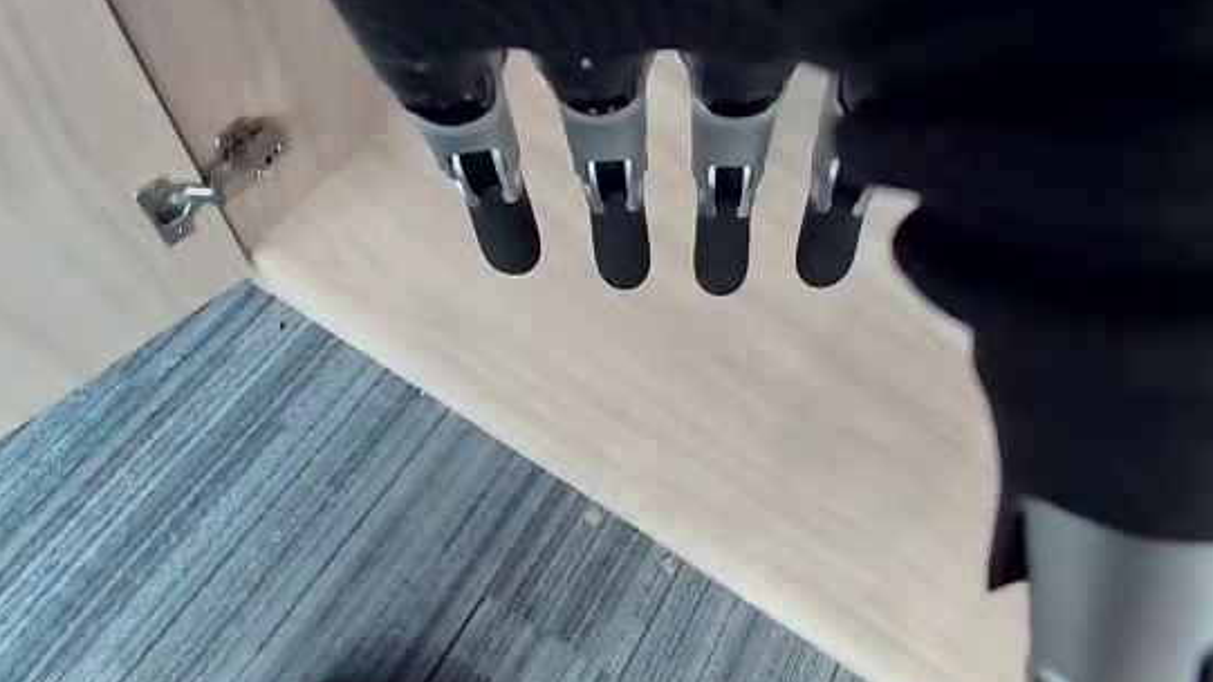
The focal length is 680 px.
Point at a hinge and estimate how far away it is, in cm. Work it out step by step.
Location: (207, 185)
Edge pixels: (150, 222), (282, 128)
Apparent size = √((282 - 150)² + (222 - 128)²) = 162 px
True size ≈ 10.3 cm
Depth = focal length × true size / apparent size = 680 × 10.3 / 162 = 43.2 cm
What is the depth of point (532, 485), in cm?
61.1
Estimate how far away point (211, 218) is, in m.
0.467
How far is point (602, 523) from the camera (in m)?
0.620
